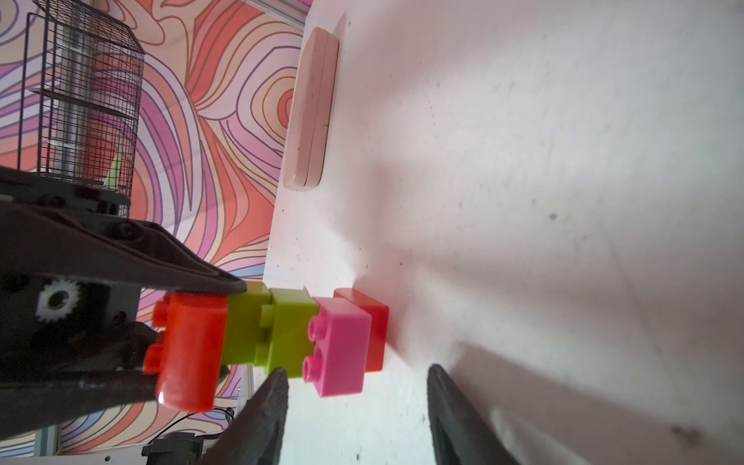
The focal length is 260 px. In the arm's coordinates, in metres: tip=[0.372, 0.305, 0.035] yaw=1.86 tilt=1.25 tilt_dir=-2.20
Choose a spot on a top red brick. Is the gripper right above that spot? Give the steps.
Top red brick: at (188, 350)
Spot straight below the gripper: (427, 376)
Error right in the image ~ -0.028 m
Error up in the image ~ 0.009 m
Image right, in the arm's axes = (cos(yaw), sin(yaw)) = (cos(1.86), sin(1.86)) = (-0.285, 0.958)
Image up, in the arm's axes = (-sin(yaw), cos(yaw)) = (-0.958, -0.285)
Move = error right * image right + error up * image up = -0.028 * (-0.285, 0.958) + 0.009 * (-0.958, -0.285) = (-0.001, -0.029) m
Target = tip + move = (0.372, 0.305) + (-0.001, -0.029) = (0.371, 0.276) m
Length of the move = sqrt((-0.001)**2 + (-0.029)**2) = 0.029 m
Lined up (within 0.02 m)? 0.029 >= 0.02, so no
